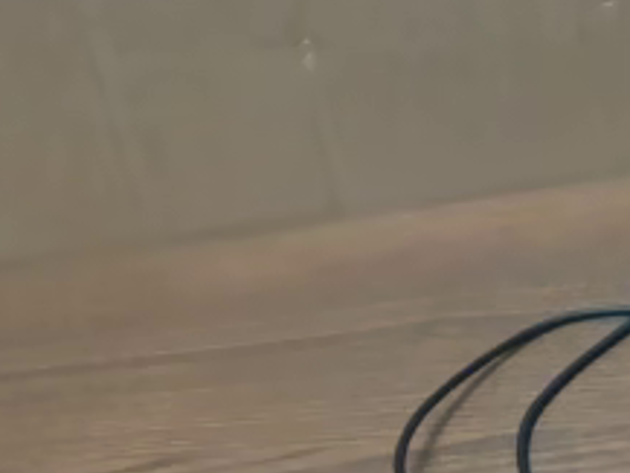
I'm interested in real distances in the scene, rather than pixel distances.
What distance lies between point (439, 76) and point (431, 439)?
0.28 metres

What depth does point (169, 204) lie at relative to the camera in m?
0.69

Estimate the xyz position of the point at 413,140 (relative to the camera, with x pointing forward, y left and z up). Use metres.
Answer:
(0.631, -0.067, 0.064)

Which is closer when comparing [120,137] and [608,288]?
[608,288]

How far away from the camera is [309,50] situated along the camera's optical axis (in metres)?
0.62

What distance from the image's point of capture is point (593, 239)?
54.1 cm

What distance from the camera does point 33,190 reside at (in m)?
0.71

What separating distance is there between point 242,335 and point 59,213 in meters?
0.24

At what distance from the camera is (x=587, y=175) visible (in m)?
0.61

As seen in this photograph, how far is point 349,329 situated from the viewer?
0.52 metres

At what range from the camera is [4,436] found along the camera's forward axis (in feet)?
1.66

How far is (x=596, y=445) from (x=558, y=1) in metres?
0.30

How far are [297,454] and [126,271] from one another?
0.28 metres

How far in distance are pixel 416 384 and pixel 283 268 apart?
181mm

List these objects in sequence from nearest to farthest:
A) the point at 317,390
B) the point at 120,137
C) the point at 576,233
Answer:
the point at 317,390 < the point at 576,233 < the point at 120,137

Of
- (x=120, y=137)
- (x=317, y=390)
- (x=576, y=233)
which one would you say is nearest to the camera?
(x=317, y=390)

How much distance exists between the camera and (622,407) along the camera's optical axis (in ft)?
1.31

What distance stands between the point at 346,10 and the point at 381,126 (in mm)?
80

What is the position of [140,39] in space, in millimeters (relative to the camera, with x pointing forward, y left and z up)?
(643, 117, 134)

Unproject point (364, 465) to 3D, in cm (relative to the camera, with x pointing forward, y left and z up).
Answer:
(41.0, -2.2, -10.0)

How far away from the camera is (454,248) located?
57.8 centimetres

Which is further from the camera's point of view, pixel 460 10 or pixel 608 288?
pixel 460 10
